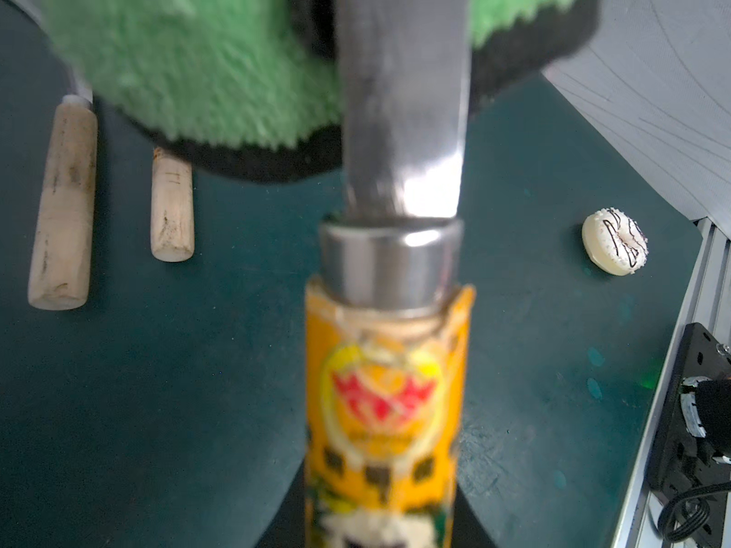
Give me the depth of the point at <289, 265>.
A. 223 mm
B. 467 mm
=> A
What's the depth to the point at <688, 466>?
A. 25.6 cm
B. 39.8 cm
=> A
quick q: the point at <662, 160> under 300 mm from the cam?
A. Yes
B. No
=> B
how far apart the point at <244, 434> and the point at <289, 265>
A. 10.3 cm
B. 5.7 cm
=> A
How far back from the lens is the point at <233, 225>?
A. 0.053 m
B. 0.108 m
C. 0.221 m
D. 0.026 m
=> C
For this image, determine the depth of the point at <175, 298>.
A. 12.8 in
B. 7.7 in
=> B
